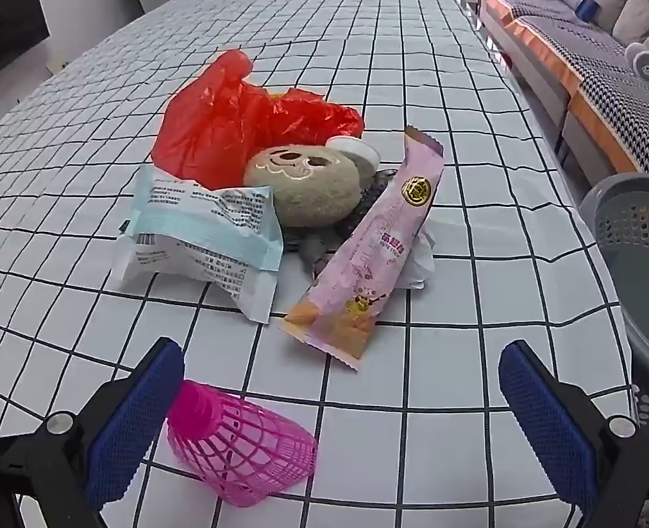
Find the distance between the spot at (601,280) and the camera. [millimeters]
The depth is 183 millimeters.
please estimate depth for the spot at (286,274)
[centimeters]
It's about 23.1 centimeters away.
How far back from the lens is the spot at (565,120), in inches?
About 50.2 inches from the camera.
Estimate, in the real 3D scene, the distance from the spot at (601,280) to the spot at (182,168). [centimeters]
25.9 centimeters or so.
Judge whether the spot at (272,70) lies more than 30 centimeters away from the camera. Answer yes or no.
Yes
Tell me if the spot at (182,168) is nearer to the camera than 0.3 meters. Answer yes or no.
Yes
